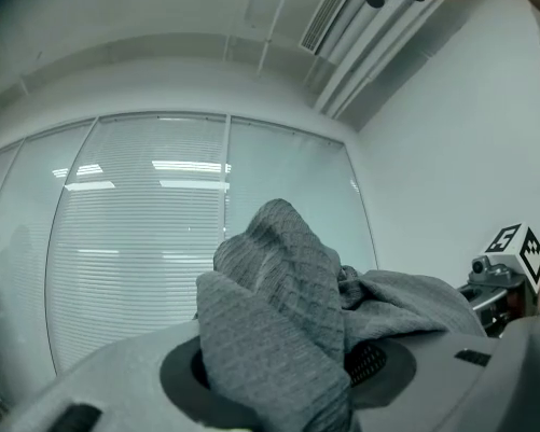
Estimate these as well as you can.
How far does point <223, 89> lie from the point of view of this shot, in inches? Approximately 49.5 in.
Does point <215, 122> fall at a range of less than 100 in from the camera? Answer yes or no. Yes.
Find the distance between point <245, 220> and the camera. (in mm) 896 mm from the camera.
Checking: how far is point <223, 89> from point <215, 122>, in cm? About 46.0 cm apart.
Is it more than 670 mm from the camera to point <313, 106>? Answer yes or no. Yes.
